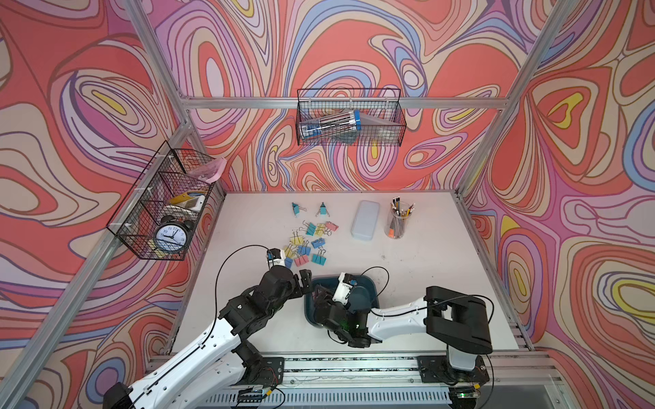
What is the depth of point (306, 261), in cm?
98.0
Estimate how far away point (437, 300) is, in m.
0.482
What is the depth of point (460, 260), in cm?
99.4
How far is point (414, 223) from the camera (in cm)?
111.1
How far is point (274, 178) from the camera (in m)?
1.204
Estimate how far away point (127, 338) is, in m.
0.692
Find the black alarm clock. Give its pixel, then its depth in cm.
(171, 237), 68.6 cm
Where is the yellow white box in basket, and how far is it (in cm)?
(194, 201), 75.2 cm
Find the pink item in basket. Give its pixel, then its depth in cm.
(209, 172), 78.6 cm
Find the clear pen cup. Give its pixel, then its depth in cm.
(399, 213), 93.3 cm
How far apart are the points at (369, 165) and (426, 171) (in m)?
0.274
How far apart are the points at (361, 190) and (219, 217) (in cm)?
68.9
